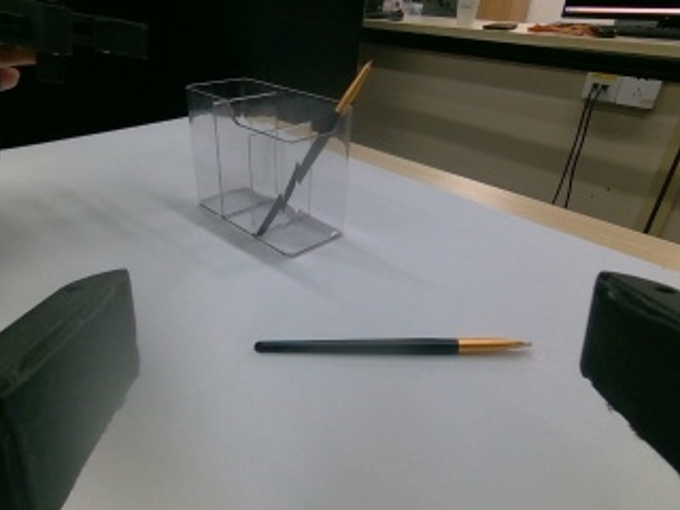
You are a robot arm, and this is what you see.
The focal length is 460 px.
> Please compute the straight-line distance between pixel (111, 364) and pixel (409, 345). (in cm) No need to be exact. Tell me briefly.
The segment joining pixel (111, 364) and pixel (409, 345) has a length of 20 cm.
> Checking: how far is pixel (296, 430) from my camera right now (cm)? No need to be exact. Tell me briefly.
In this image, the depth of pixel (296, 430) is roughly 21 cm.
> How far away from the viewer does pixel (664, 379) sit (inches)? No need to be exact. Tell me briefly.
The camera is separated from pixel (664, 379) by 3 in.
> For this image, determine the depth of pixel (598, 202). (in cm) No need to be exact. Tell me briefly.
The range from the camera to pixel (598, 202) is 142 cm.
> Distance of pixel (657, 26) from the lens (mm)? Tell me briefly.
The distance from the camera to pixel (657, 26) is 1396 mm.
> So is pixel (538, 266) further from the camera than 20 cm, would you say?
Yes
